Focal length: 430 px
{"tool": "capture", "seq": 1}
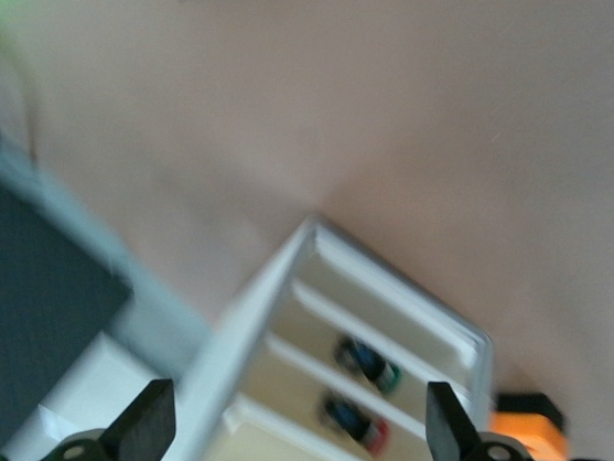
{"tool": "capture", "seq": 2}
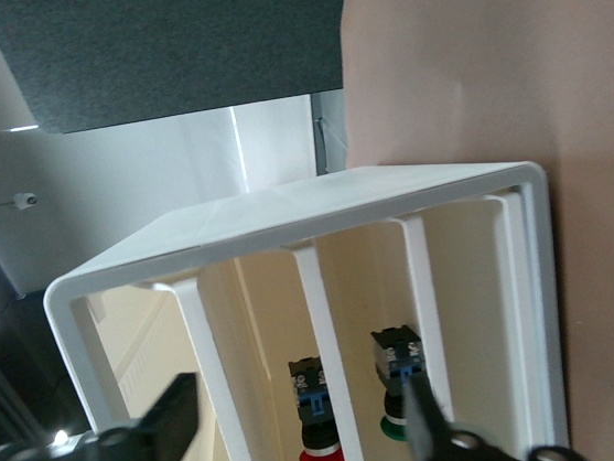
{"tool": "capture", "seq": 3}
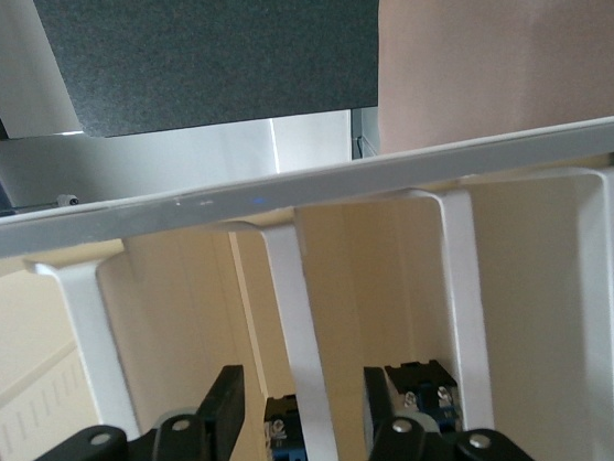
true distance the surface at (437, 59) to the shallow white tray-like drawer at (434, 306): 27.4cm
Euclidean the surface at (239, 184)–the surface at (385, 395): 8.3cm
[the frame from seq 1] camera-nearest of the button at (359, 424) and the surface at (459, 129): the surface at (459, 129)
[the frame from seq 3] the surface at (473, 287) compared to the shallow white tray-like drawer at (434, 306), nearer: the surface at (473, 287)
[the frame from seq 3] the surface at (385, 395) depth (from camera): 13.4cm
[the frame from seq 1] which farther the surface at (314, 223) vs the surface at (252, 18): the surface at (314, 223)
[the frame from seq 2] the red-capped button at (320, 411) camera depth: 30.2cm
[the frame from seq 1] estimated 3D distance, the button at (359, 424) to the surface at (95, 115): 48.4cm
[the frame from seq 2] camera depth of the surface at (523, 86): 27.2cm
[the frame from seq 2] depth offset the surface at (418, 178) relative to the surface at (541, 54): 4.9cm
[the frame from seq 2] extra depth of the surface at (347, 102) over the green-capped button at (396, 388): 36.2cm
